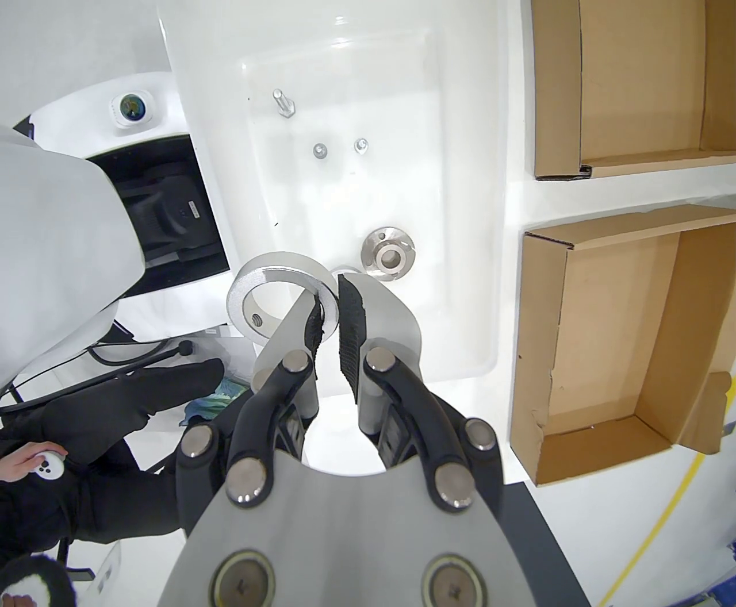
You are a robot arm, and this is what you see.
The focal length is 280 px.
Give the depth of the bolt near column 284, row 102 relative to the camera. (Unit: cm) Around 22.2 centimetres.
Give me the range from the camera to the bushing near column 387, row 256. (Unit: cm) Roughly 27.5 centimetres.
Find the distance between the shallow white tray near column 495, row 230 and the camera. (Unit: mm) It's about 282 millimetres away.
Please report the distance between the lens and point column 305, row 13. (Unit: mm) I'd estimate 214 millimetres.
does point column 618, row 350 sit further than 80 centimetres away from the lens no
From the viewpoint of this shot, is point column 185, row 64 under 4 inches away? no
